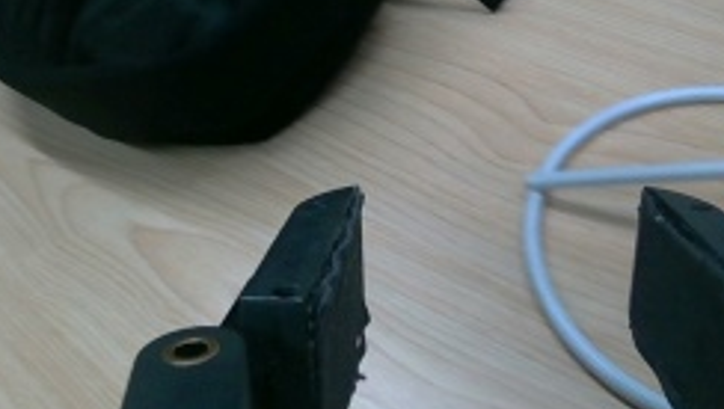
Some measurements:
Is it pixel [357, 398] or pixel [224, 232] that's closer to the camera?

pixel [357, 398]

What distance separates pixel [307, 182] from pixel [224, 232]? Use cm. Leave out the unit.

3.4

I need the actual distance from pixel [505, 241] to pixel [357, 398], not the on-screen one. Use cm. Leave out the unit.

6.8

